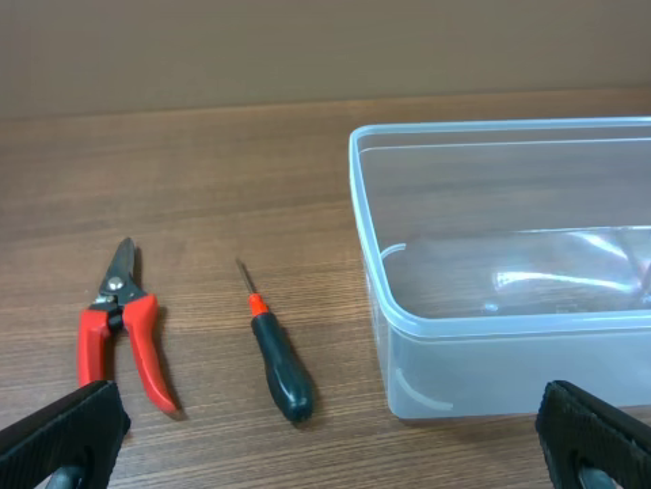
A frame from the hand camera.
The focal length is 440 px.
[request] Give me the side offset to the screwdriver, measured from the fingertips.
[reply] Left by 25 mm
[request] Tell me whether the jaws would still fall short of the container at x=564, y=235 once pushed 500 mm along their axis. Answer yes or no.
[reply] No
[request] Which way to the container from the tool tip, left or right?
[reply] Right
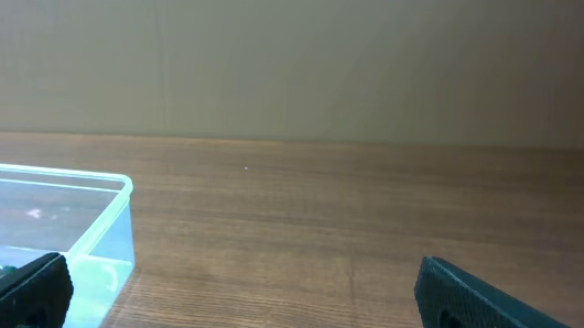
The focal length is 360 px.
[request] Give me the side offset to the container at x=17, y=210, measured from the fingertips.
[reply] Left by 238 mm
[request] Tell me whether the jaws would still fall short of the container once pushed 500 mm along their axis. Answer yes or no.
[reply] No
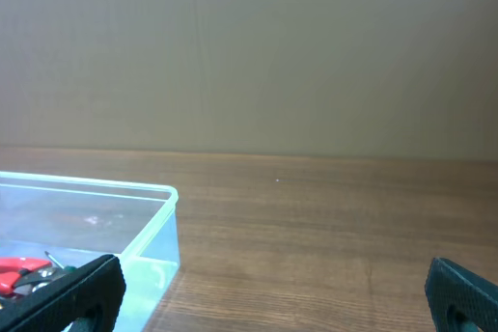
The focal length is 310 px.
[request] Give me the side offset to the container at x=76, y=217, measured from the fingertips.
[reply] Left by 238 mm
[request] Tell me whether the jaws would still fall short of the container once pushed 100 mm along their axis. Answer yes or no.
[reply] Yes
